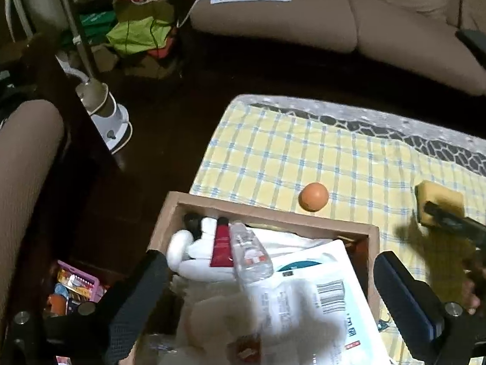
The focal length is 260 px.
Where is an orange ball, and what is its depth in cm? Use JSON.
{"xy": [313, 197], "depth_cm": 34.8}
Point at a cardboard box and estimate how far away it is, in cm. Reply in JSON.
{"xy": [365, 237], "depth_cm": 26.2}
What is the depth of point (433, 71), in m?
0.783
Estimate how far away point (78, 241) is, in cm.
67.9
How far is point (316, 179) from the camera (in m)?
0.392
